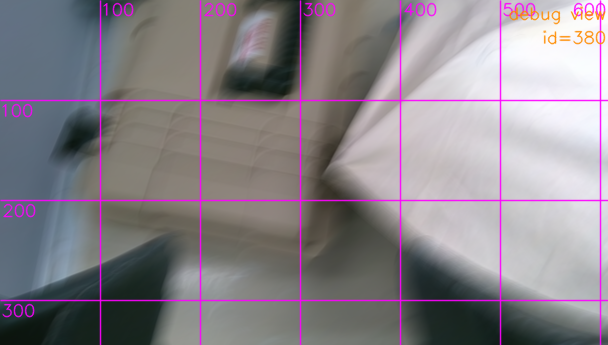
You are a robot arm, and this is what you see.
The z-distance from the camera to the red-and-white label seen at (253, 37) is 40.3 cm.
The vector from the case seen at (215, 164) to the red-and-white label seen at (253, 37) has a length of 15.3 cm.
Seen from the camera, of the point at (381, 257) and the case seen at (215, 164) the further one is the point at (381, 257).
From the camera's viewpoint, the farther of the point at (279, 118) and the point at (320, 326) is the point at (320, 326).
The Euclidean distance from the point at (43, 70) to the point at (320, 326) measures 53.1 cm.
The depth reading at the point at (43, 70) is 53.6 cm.
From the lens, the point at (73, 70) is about 60.2 cm away.
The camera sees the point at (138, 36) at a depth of 40.5 cm.
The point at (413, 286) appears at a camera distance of 13.1 cm.
